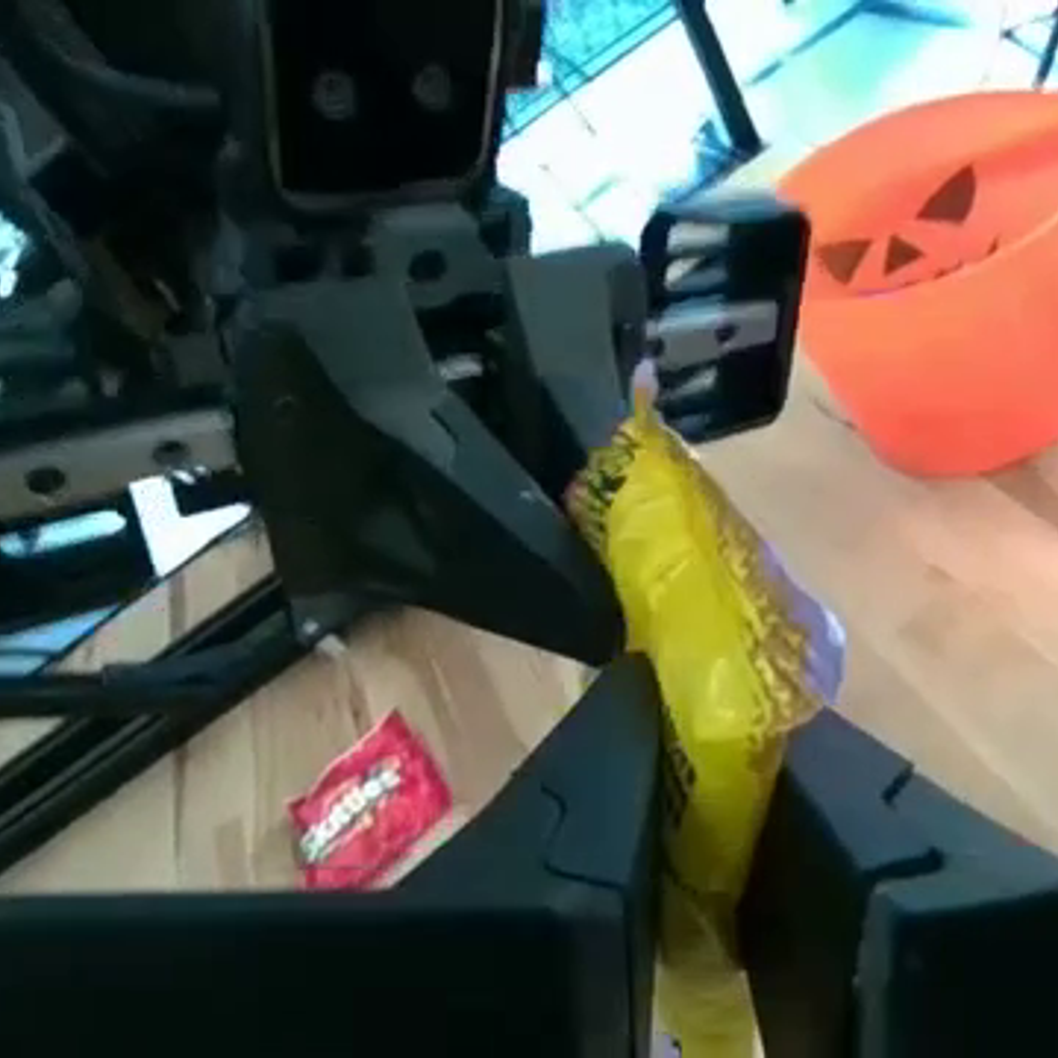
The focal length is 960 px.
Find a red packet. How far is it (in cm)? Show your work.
Location: (374, 803)
Edges: (299, 869), (431, 756)
Apparent size = sqrt((431 - 299)^2 + (869 - 756)^2) = 174 px
True size: about 8.0 cm
Distance from the camera = focal length * true size / apparent size = 960 * 8.0 / 174 = 44.1 cm
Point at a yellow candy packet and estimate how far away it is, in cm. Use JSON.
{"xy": [742, 642], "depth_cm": 9.3}
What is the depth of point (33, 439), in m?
0.158
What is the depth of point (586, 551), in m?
0.135
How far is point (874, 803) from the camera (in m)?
0.069
